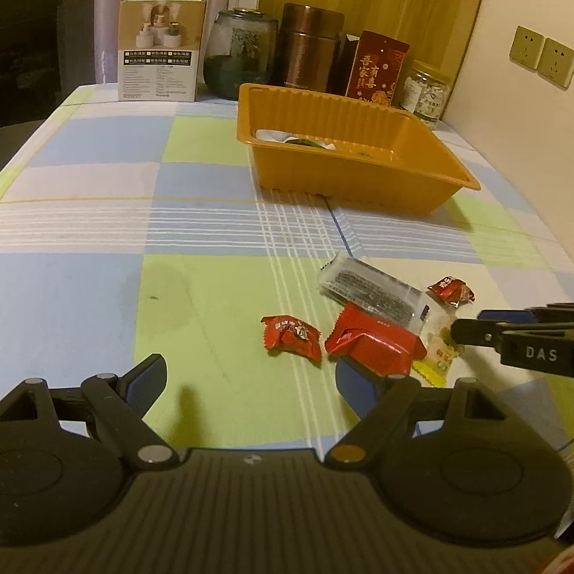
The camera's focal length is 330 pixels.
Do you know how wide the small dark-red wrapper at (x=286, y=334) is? 2 cm wide.
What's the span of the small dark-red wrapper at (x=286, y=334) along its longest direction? 4 cm end to end.
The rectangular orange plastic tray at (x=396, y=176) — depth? Depth: 30 cm.
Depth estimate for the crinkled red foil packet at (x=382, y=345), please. 19 cm.
